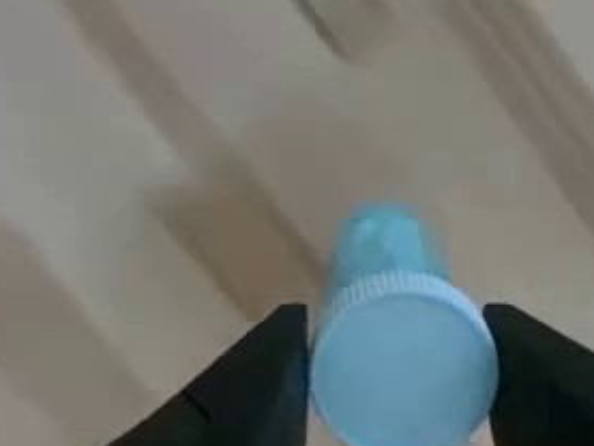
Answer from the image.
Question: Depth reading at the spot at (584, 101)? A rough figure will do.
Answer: 160 millimetres

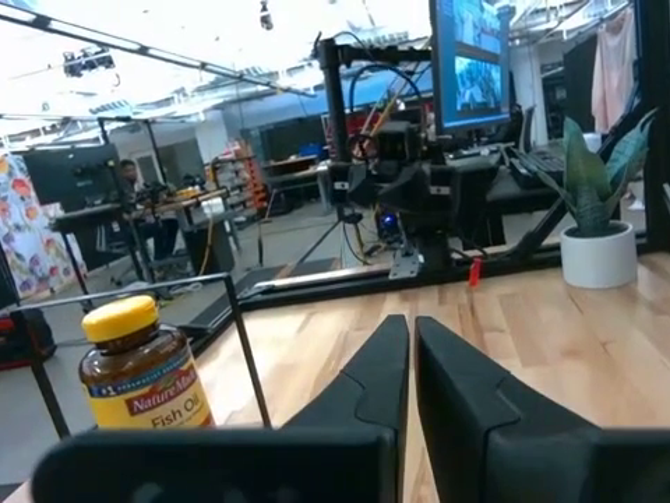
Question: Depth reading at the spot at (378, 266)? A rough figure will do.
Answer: 756 millimetres

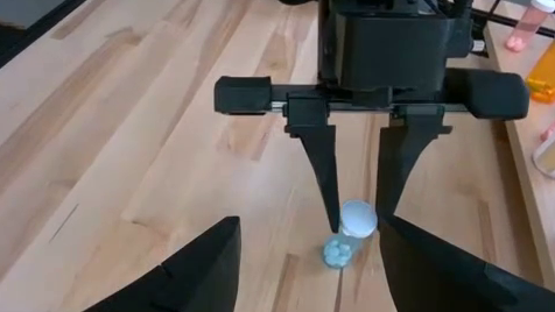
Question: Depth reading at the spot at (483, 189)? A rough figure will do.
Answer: 367 millimetres

